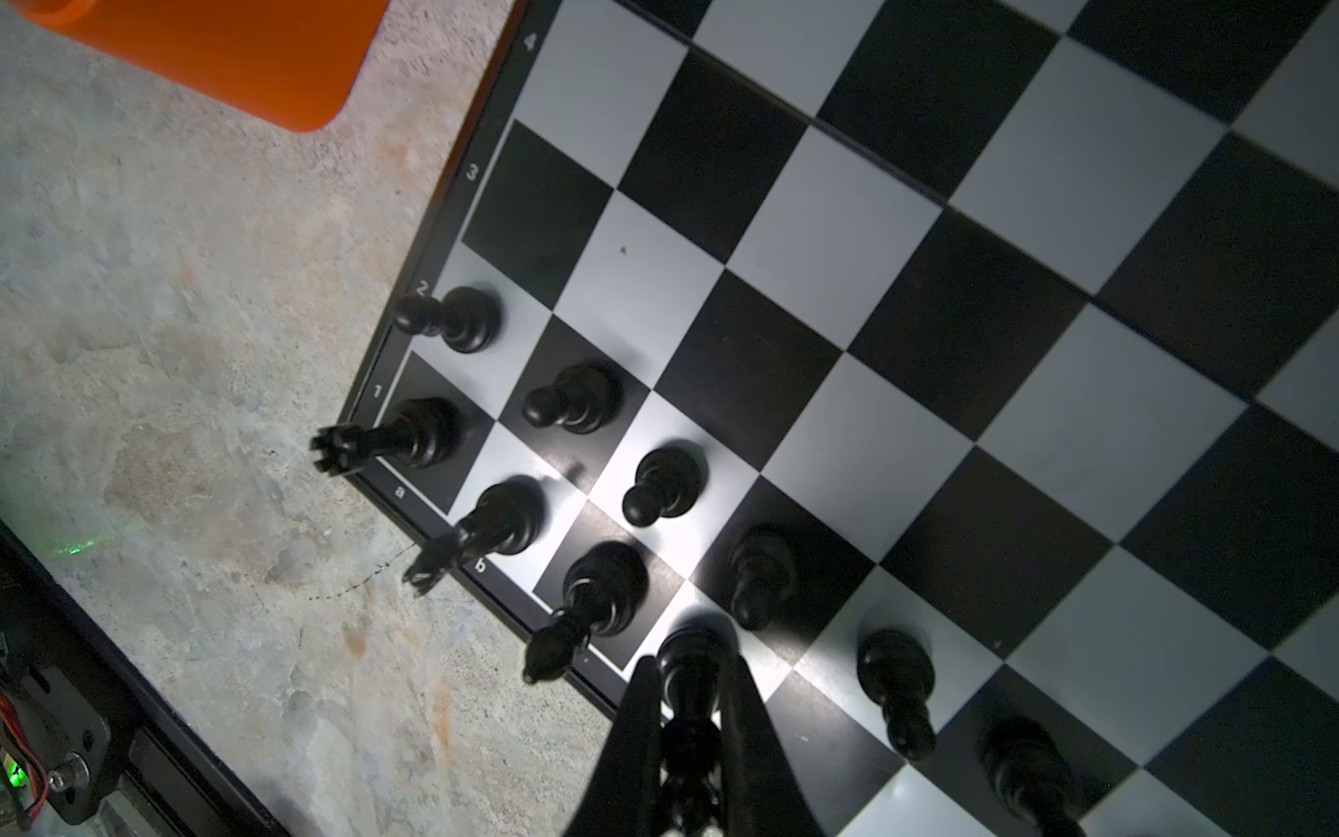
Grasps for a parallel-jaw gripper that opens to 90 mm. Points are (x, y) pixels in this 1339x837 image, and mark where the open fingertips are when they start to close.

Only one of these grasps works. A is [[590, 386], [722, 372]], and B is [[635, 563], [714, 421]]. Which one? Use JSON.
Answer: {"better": "B", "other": "misses"}

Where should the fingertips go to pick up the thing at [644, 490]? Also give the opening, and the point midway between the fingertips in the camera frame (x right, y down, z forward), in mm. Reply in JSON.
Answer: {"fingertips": [[621, 529], [710, 438]], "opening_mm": 31, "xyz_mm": [-5, 16, 109]}

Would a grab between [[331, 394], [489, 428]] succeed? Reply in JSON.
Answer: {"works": true}

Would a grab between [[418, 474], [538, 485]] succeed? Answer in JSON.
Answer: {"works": false, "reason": "finger_hits_object"}

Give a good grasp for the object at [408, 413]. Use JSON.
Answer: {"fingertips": [[395, 369], [425, 501]]}

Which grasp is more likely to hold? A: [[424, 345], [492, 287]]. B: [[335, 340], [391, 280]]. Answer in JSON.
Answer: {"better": "A", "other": "misses"}

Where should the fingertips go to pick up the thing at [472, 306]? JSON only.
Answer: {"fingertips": [[386, 311], [547, 329]]}

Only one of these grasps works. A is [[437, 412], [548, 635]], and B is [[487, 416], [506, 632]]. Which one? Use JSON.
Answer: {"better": "B", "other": "blocked"}

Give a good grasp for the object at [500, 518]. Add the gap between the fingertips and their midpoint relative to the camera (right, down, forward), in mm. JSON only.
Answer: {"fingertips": [[469, 460], [529, 589]], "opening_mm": 34, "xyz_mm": [-48, 27, 120]}

